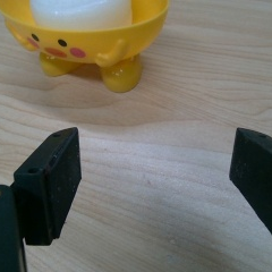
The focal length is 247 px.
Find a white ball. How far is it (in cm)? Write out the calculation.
Position in the image: (80, 11)
Edges: (33, 15), (131, 15)
Apparent span = 131 − 33 = 98 px
Physical span ≈ 6.2 cm
Distance from the camera = focal length × physical span ÷ apparent span = 247 × 6.2 ÷ 98 = 15.6 cm
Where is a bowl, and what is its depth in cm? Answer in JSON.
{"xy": [85, 39], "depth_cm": 14.1}
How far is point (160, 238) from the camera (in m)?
0.127
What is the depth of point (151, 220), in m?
0.132
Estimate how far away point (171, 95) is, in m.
0.178
